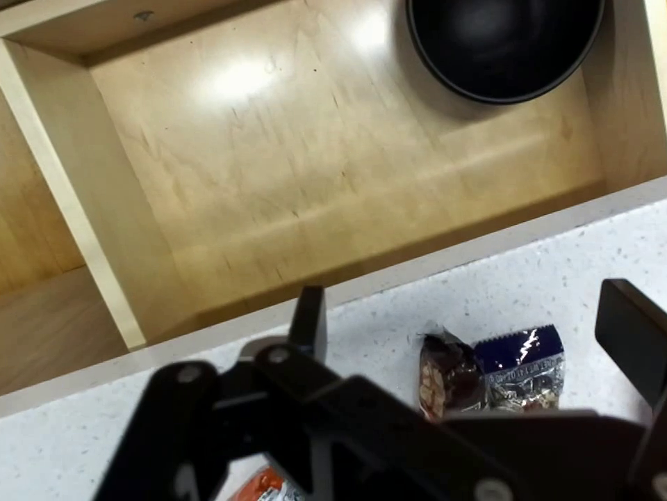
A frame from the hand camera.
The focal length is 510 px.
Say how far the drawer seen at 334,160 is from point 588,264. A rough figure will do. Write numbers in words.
twenty centimetres

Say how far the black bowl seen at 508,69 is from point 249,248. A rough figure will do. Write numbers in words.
twenty-three centimetres

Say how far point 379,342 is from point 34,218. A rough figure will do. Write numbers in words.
one hundred nine centimetres

